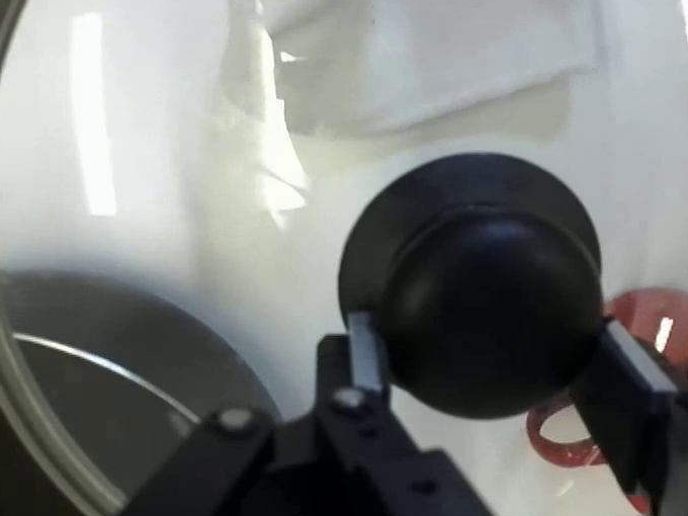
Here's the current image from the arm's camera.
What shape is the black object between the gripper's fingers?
Round, like a dome

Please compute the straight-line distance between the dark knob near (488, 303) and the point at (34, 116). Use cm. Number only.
28.1

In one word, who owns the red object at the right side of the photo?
I can't tell who owns it from a photo.

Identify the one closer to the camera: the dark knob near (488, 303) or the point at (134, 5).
dark knob near (488, 303)

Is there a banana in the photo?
No, there is no banana in view.

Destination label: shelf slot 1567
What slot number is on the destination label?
The destination label says slot 1567.

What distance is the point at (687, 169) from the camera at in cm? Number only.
34.7

